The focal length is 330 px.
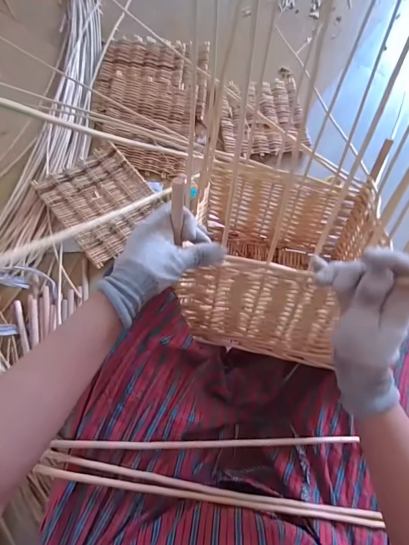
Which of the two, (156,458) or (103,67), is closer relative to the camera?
(156,458)

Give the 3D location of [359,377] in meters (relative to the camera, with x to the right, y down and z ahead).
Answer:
(0.150, 0.102, 0.317)

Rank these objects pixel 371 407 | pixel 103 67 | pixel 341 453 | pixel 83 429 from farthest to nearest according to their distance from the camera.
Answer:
pixel 103 67
pixel 341 453
pixel 83 429
pixel 371 407

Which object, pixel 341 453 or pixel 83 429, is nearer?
pixel 83 429

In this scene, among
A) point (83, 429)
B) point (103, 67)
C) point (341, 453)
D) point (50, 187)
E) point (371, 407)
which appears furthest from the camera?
point (103, 67)

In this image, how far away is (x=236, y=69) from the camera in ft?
3.42

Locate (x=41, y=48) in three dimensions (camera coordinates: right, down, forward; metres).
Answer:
(-0.512, -0.702, 1.025)

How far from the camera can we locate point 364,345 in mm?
308

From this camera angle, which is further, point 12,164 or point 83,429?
point 12,164

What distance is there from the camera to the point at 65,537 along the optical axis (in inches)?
14.71

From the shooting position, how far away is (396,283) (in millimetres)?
298

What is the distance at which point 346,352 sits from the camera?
320 mm

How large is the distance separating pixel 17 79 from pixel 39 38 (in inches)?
5.94

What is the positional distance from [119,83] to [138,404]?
942mm

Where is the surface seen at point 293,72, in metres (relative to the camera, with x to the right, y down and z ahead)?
(0.289, -0.651, 1.065)

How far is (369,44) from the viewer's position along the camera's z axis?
1092mm

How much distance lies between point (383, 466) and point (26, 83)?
1.31 meters

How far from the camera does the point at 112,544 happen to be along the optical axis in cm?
35.2

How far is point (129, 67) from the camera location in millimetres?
1011

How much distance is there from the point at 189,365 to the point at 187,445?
0.10 metres

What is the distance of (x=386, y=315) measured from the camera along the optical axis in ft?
0.99

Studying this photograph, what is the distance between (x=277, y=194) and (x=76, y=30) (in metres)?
0.95

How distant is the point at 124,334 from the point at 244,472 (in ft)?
0.85
